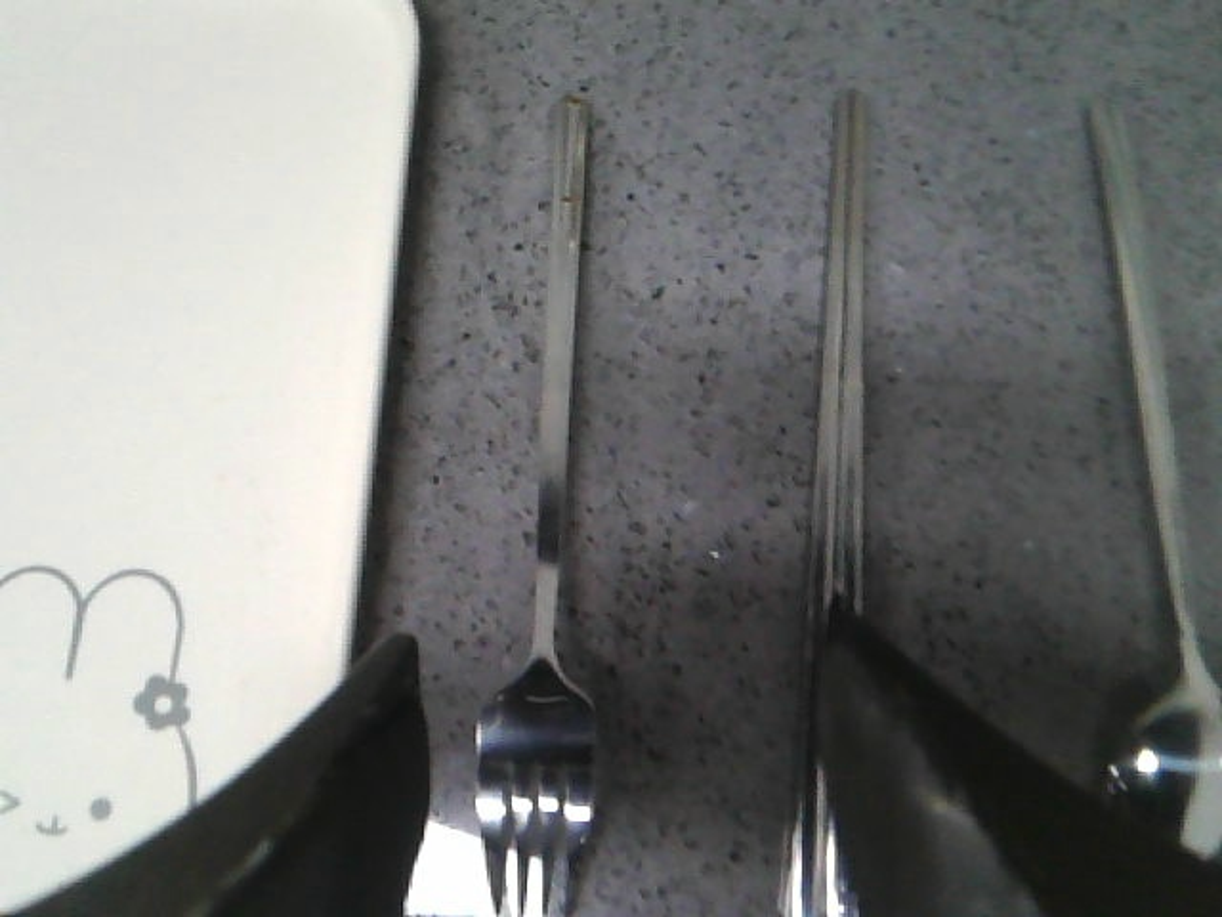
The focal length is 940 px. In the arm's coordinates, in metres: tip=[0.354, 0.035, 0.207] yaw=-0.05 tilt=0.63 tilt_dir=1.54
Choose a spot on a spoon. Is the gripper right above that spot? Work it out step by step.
Spoon: at (1165, 774)
Where the gripper would land: (633, 696)
Error right in the picture ≈ 0.111 m
Error up in the picture ≈ -0.017 m
Picture right, in the arm's axes = (cos(yaw), sin(yaw)) = (cos(-0.05), sin(-0.05)) = (0.999, -0.050)
Picture up, in the arm's axes = (-sin(yaw), cos(yaw)) = (0.050, 0.999)
Move = error right × picture right + error up × picture up = 0.111 × (0.999, -0.050) + (-0.017) × (0.050, 0.999) = (0.110, -0.023) m
Target = tip + move = (0.354, 0.035) + (0.110, -0.023) = (0.464, 0.012) m
Distance to move = √(0.110² + (-0.023)²) = 0.112 m
Lined up (within 0.02 m)? 0.112 ≥ 0.02, so no
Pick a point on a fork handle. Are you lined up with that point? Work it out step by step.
Fork handle: at (575, 113)
Where the gripper would land: (633, 696)
Error right in the picture ≈ -0.011 m
Error up in the picture ≈ 0.140 m
Picture right, in the arm's axes = (cos(yaw), sin(yaw)) = (cos(-0.05), sin(-0.05)) = (0.999, -0.050)
Picture up, in the arm's axes = (-sin(yaw), cos(yaw)) = (0.050, 0.999)
Move = error right × picture right + error up × picture up = -0.011 × (0.999, -0.050) + 0.140 × (0.050, 0.999) = (-0.004, 0.140) m
Target = tip + move = (0.354, 0.035) + (-0.004, 0.140) = (0.350, 0.175) m
Distance to move = √((-0.004)² + 0.140²) = 0.140 m
Lined up (within 0.02 m)? 0.140 ≥ 0.02, so no
